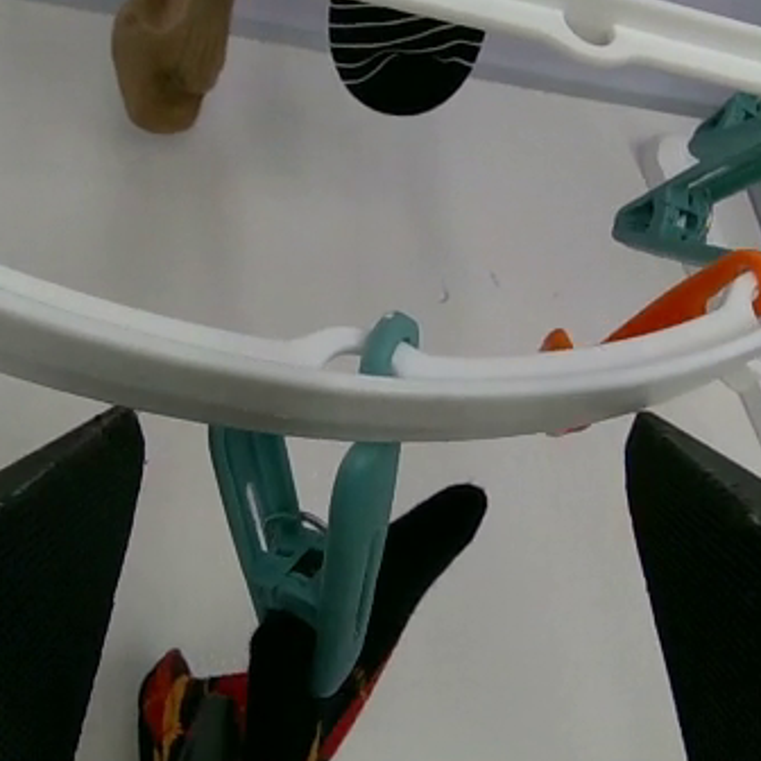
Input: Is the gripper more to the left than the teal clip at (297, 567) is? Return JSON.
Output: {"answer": false}
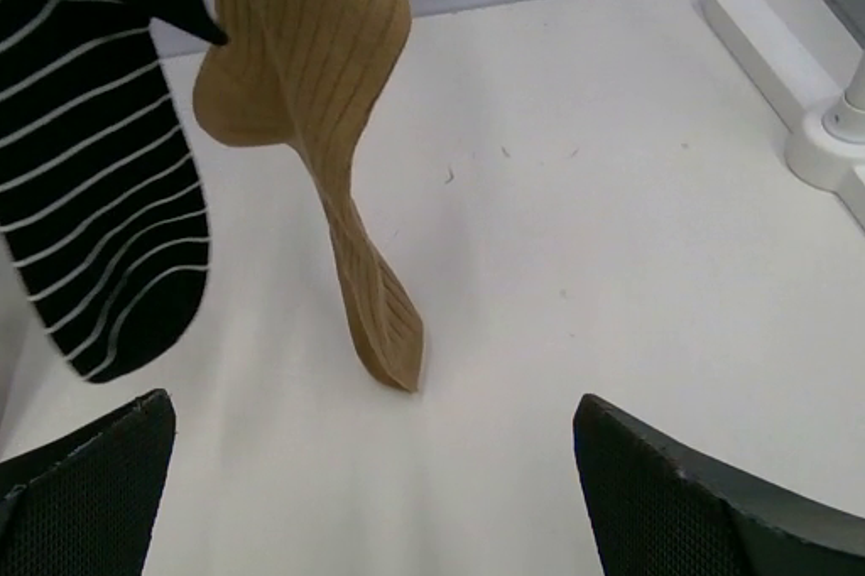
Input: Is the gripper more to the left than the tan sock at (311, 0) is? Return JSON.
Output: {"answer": false}
